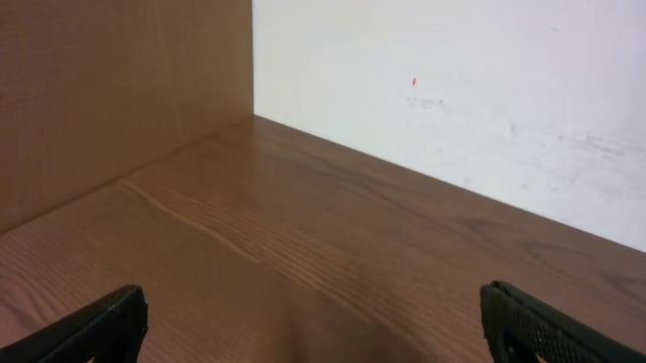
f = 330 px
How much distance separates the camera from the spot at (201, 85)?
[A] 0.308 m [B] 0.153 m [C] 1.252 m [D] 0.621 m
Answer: D
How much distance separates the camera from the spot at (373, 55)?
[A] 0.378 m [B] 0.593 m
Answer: B
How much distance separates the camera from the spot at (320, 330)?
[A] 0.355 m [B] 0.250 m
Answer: A
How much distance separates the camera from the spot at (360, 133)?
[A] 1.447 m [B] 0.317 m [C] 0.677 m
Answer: C
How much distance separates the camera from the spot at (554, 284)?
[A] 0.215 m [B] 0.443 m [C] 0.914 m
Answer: B
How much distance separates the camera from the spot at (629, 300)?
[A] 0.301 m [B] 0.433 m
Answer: B
